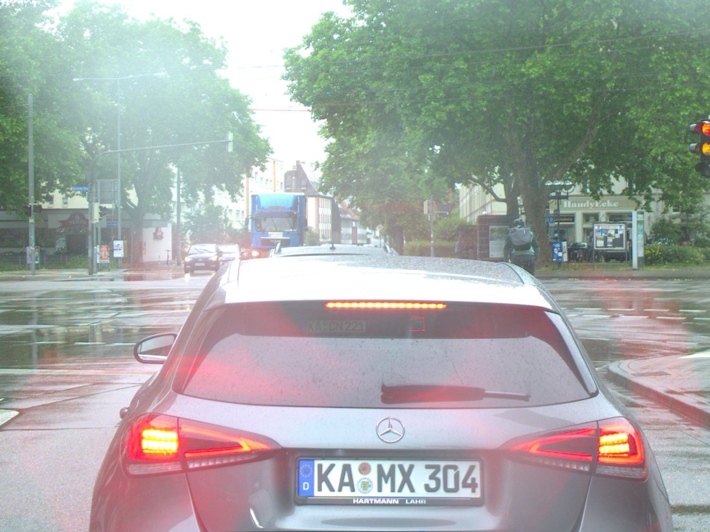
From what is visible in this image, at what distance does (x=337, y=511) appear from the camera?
4.22m

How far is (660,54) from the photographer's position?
6047cm

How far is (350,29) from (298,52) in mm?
2630

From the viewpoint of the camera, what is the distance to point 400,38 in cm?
6470

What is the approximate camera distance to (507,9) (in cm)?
6474

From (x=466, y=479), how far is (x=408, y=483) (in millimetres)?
166

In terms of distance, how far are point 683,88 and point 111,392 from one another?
208ft

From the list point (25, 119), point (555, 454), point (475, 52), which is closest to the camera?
point (555, 454)

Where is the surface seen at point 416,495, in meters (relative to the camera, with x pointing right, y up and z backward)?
(0.17, -0.63, -4.18)

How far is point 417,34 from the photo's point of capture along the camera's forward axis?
65.2 metres

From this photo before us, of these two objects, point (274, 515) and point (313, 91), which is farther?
point (313, 91)

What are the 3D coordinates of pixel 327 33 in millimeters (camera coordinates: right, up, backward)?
(-1208, 10282, -67597)

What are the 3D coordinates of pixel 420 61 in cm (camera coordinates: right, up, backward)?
(263, 821, -6147)

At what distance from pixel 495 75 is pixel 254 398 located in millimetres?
57801

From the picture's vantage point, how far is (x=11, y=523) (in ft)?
26.8

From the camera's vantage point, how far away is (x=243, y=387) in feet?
13.9

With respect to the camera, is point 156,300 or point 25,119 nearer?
point 156,300

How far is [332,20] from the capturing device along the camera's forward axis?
69.4 metres

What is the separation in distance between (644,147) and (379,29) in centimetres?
1499

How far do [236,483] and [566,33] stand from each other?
6929 centimetres

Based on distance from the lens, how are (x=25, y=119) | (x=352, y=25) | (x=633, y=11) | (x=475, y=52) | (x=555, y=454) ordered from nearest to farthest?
1. (x=555, y=454)
2. (x=633, y=11)
3. (x=475, y=52)
4. (x=352, y=25)
5. (x=25, y=119)

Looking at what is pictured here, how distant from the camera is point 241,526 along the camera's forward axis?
4.18 meters

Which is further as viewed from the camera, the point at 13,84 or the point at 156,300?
the point at 13,84
